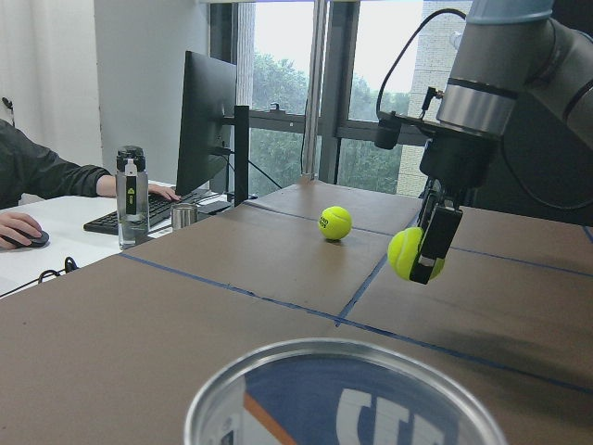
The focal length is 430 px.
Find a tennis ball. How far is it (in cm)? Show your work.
Position in the image: (334, 222)
Endpoints: (323, 234), (346, 210)
Span in the image = √((346 - 323)² + (234 - 210)²) = 33 px
True span ≈ 6.7 cm
Depth = focal length × true span / span in the image = 430 × 6.7 / 33 = 87.3 cm
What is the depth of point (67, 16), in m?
2.103
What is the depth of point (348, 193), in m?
1.296
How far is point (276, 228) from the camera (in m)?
0.924
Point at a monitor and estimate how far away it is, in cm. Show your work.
Position in the image: (208, 78)
Endpoints: (202, 184), (211, 57)
Span in the image = √((211 - 202)² + (184 - 57)²) = 127 px
True span ≈ 31.6 cm
Depth = focal length × true span / span in the image = 430 × 31.6 / 127 = 107.0 cm
